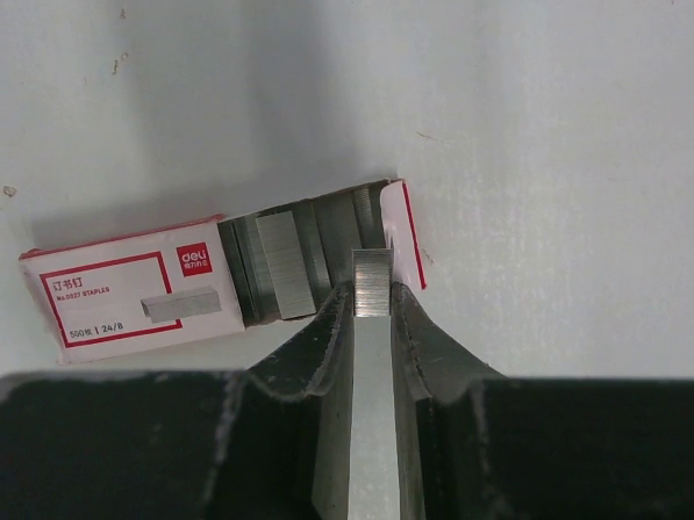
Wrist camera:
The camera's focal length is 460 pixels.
Question: Measure how far the red-and-white box at x=137, y=293 is from the gripper's fingertips. In centimeters, please.
Answer: About 7.8 cm from the red-and-white box at x=137, y=293.

